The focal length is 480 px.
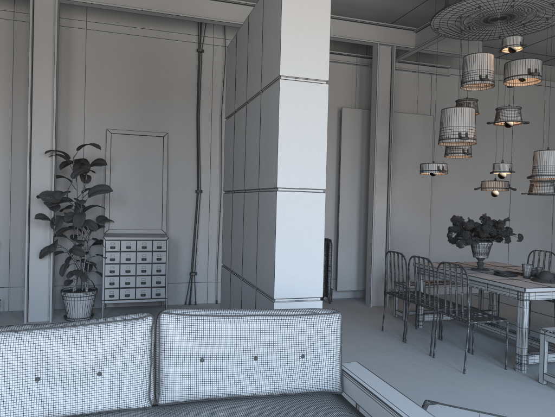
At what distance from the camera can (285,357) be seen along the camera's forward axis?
254 cm

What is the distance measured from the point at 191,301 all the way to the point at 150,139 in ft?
7.78

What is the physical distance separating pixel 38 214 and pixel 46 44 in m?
2.05

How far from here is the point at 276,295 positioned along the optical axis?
3547 millimetres

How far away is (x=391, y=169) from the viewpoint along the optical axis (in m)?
7.13

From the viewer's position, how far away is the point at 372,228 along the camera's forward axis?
278 inches

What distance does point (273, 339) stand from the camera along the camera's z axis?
2.53 m

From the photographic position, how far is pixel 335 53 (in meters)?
7.52

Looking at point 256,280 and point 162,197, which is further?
point 162,197

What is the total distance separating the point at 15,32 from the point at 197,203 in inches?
127

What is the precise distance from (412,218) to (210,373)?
238 inches

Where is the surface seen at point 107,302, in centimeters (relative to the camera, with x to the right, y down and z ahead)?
(-212, 116, 598)

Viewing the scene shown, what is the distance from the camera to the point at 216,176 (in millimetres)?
7041

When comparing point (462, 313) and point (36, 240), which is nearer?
point (462, 313)

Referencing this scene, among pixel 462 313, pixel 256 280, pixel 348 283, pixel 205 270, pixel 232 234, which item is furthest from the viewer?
pixel 348 283

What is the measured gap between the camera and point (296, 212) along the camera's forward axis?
11.7 feet

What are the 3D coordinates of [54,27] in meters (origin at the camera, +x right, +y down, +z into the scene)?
(-2.68, -2.16, 5.77)

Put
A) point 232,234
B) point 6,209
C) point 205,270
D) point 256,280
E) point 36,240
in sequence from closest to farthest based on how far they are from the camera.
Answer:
point 256,280 < point 232,234 < point 36,240 < point 6,209 < point 205,270

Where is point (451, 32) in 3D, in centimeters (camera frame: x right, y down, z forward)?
(216, -218, 597)

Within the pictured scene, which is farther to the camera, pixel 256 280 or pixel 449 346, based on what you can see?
pixel 449 346

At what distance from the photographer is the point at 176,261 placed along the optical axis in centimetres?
690

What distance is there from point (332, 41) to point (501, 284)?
505 cm

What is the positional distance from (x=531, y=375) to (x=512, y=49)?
320 cm
